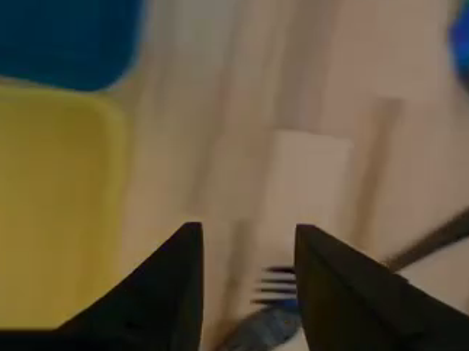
Looking down the gripper's axis, the fingertips are behind the dark fork seen at (267, 328) by 12 cm.
The horizontal and vertical correction to target the dark fork seen at (267, 328) is 2 cm to the right and 12 cm down.
